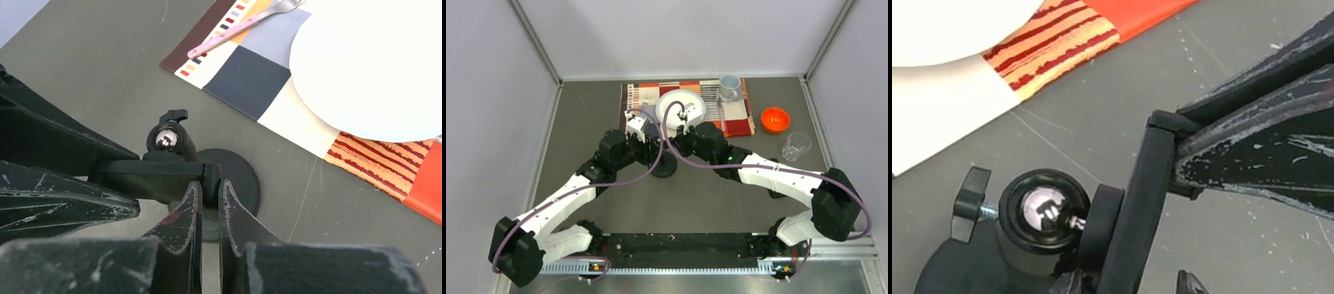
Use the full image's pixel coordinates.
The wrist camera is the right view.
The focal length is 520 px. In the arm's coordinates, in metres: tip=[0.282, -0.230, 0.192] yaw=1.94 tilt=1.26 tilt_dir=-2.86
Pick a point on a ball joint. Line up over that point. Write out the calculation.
Ball joint: at (1038, 211)
Spot straight below the gripper: (1130, 287)
Gap right in the image ≈ -0.028 m
Gap up in the image ≈ 0.020 m
Image right, in the arm's axes = (cos(yaw), sin(yaw)) = (cos(1.94), sin(1.94)) = (-0.361, 0.933)
Image up, in the arm's axes = (-sin(yaw), cos(yaw)) = (-0.933, -0.361)
Move = gap right · image right + gap up · image up = -0.028 · (-0.361, 0.933) + 0.020 · (-0.933, -0.361) = (-0.009, -0.033) m
New position = tip + move = (0.282, -0.230) + (-0.009, -0.033) = (0.273, -0.263) m
Length of the move = √((-0.009)² + (-0.033)²) = 0.034 m
Lined up before the move (within 0.02 m)? 0.034 ≥ 0.02, so no
